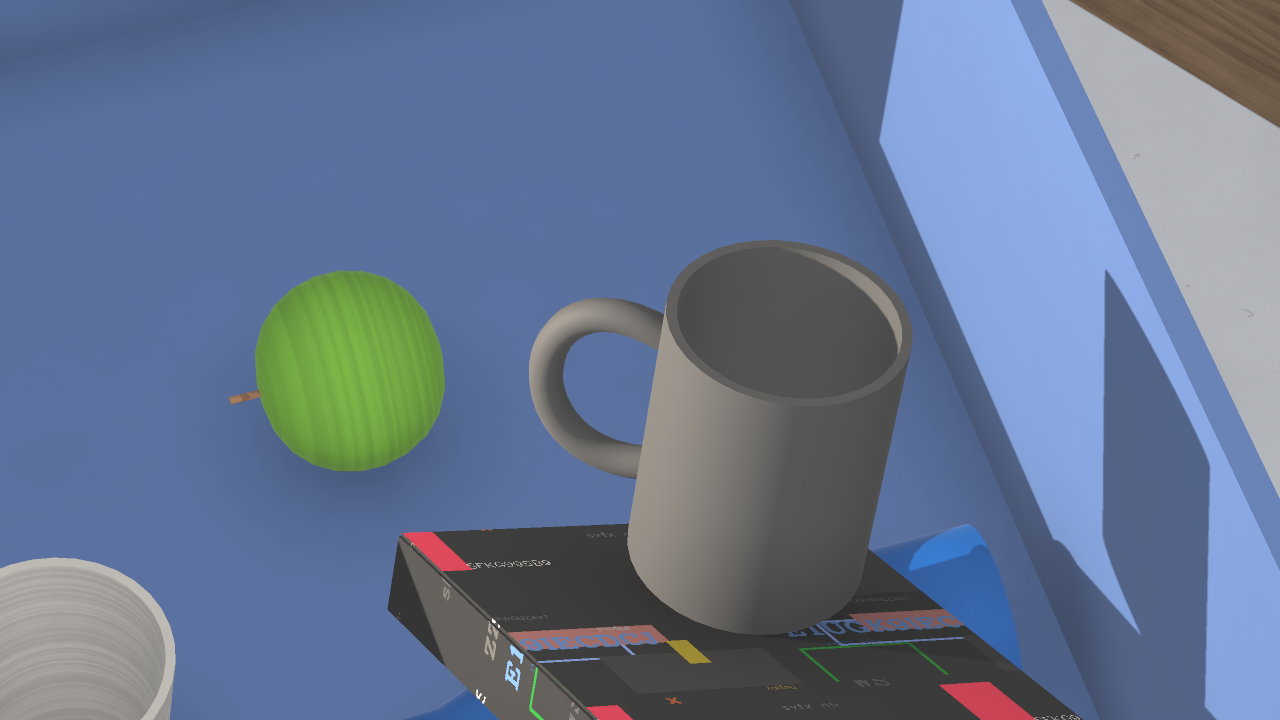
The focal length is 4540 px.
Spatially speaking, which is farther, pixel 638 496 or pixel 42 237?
pixel 42 237

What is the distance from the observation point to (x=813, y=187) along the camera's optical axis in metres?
1.58

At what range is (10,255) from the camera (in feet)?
5.14

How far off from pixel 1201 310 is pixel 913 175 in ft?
0.38

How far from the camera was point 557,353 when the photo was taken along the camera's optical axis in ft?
4.23

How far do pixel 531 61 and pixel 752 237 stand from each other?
112 mm

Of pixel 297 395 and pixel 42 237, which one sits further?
pixel 42 237

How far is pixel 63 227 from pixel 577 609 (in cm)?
35.3

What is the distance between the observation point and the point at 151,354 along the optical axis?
1539mm

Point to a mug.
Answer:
(737, 457)

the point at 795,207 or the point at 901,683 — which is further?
the point at 795,207

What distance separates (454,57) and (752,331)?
34.1cm

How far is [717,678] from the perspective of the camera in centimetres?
126.3

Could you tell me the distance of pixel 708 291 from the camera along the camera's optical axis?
4.223 ft

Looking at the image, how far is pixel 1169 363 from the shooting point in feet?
4.17

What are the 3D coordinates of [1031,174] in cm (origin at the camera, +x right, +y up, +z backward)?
(11.8, 5.6, -136.7)

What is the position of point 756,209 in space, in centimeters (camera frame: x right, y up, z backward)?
(4.0, 5.2, -157.4)

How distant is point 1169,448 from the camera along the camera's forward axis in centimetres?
129.3
